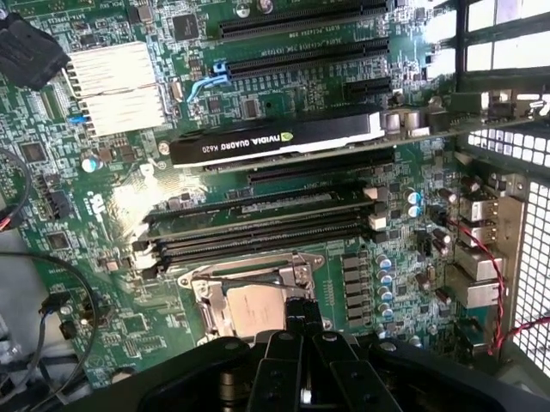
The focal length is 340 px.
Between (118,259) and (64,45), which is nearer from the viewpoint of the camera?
(64,45)

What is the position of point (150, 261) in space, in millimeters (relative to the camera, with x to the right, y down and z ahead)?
(-78, 32, 211)

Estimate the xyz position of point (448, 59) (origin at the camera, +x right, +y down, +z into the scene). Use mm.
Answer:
(100, -87, 193)

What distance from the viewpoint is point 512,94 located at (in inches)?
6.08

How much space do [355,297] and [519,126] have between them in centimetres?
14.3

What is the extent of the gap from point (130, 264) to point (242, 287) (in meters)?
0.078

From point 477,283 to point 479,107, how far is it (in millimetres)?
114

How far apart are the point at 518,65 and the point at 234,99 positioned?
14.1 cm

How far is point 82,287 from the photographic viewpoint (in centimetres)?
23.4

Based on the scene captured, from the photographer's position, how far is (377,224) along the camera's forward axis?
8.08 inches

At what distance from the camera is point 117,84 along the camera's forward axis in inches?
7.13

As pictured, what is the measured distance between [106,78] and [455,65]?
0.196 meters

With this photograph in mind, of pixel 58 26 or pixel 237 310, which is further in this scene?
pixel 237 310

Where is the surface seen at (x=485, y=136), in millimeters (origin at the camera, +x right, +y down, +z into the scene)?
(113, -40, 180)

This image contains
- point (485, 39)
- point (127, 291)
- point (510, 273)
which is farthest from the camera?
point (127, 291)

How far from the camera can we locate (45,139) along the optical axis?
0.198 metres

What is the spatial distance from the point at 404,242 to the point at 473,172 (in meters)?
0.063

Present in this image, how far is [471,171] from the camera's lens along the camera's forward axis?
0.218m

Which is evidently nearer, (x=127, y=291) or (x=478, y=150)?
(x=478, y=150)

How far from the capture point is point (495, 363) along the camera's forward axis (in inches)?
9.39

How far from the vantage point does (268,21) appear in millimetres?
172

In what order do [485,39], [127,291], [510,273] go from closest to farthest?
[485,39] → [510,273] → [127,291]

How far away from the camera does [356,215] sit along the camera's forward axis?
0.719 feet
